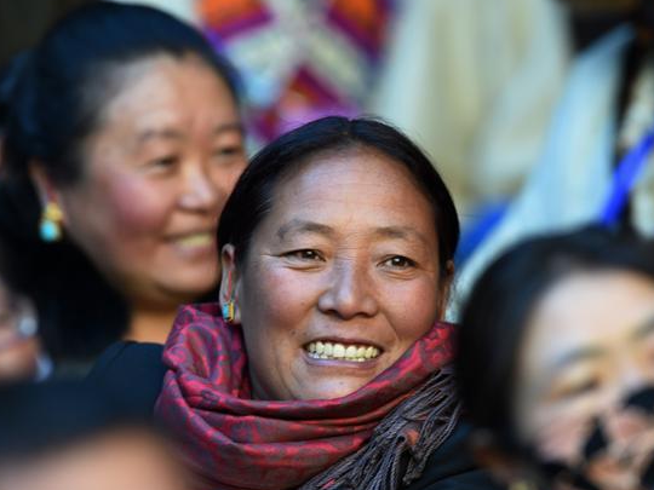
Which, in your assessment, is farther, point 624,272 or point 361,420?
point 361,420

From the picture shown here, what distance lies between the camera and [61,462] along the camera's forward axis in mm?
4227

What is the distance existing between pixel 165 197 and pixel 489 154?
349cm

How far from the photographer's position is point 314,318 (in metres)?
6.21

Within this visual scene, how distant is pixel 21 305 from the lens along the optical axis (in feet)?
22.2

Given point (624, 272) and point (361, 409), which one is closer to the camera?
point (624, 272)

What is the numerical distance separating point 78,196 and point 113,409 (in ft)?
12.2

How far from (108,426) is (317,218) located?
1.94 m

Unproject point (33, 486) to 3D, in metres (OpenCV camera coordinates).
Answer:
(-0.33, 0.27, 4.18)

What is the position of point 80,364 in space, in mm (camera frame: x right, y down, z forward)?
(-517, 252, 7741)

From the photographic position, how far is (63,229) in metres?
8.24

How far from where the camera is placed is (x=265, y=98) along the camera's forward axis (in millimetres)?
11162

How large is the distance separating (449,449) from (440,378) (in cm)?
14

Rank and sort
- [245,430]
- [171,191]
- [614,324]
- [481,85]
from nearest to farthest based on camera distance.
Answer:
1. [614,324]
2. [245,430]
3. [171,191]
4. [481,85]

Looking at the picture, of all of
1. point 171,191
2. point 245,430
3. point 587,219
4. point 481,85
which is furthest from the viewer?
point 481,85

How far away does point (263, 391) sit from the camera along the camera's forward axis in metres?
6.35

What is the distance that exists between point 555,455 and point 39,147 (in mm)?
3719

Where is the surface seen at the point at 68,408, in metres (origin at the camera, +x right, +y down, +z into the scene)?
(-0.31, 0.19, 4.36)

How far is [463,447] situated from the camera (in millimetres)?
5910

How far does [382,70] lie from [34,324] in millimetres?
4607

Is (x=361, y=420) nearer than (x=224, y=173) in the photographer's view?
Yes

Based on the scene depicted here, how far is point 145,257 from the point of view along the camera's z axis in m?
8.04

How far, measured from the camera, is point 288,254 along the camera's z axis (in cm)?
630
